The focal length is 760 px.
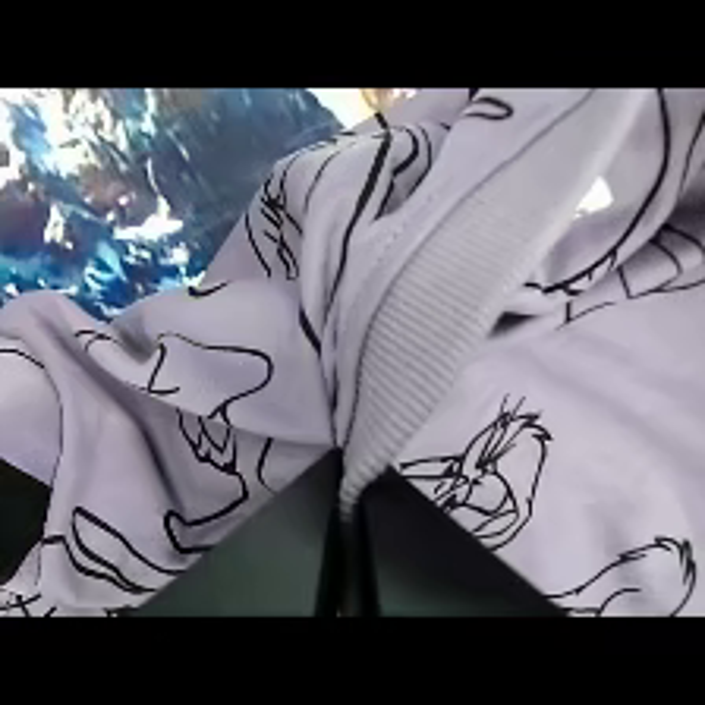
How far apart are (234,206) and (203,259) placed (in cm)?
2.2

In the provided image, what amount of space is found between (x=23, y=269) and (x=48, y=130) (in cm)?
5.0

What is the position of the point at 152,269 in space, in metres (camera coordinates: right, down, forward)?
(-0.063, -0.034, 0.272)

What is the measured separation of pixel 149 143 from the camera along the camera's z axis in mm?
258

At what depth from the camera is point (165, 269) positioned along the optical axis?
0.891ft

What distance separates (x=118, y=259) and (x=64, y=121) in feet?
0.162

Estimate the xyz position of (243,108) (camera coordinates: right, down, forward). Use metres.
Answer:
(-0.028, -0.086, 0.254)

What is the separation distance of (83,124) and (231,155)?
2.01 inches

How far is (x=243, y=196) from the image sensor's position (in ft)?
0.860

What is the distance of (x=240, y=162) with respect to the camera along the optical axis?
0.259 m

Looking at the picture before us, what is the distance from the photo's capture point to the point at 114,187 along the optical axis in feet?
0.863

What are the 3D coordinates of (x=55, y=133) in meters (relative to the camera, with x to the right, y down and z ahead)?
(-0.093, -0.079, 0.257)

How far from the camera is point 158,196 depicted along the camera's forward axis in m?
0.264

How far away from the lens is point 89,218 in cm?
26.7

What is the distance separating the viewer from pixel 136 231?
268mm

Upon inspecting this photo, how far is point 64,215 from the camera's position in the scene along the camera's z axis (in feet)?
0.874
